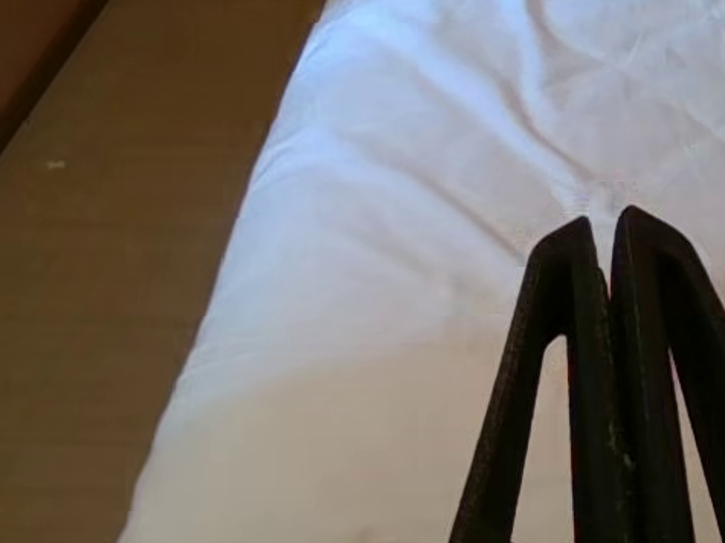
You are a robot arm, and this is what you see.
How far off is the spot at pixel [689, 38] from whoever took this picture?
Estimated at 70.4 cm.

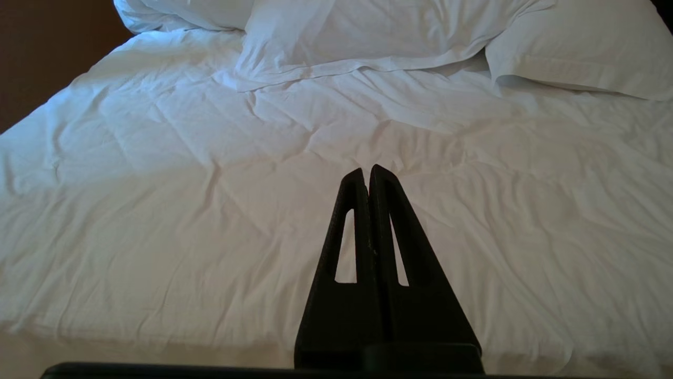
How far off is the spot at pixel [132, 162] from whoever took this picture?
Estimated at 62.9 cm.

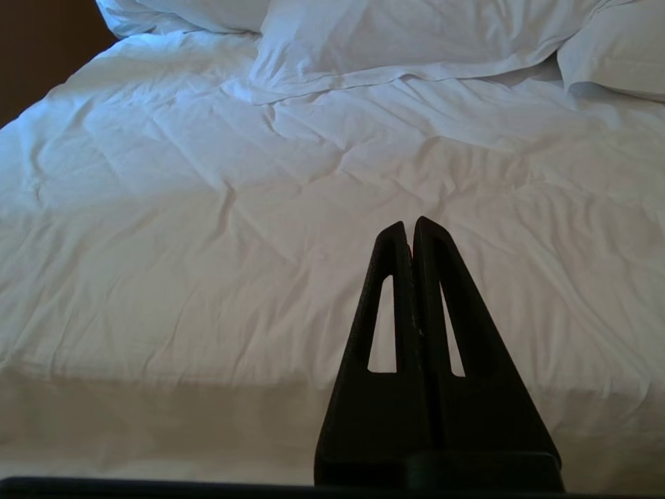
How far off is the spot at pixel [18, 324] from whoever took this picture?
Estimated at 55.0 cm.

